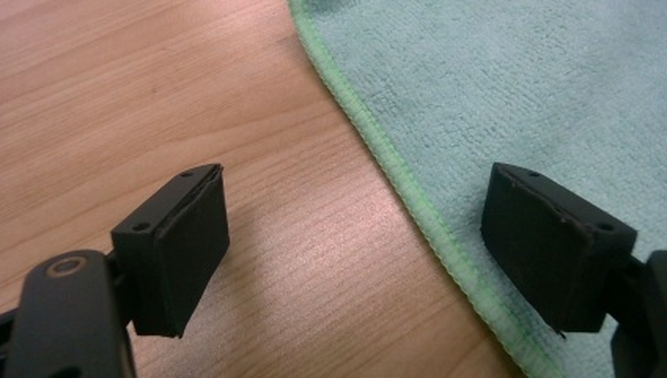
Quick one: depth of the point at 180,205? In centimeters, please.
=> Its depth is about 7.1 cm.
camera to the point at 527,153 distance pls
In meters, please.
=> The camera is 0.099 m from the point at 527,153.
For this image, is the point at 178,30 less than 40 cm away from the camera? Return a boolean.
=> True
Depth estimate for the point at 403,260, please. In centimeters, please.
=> It's about 10.2 cm away.
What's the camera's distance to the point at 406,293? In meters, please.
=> The camera is 0.098 m from the point at 406,293.
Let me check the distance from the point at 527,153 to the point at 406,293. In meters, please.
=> Roughly 0.054 m.
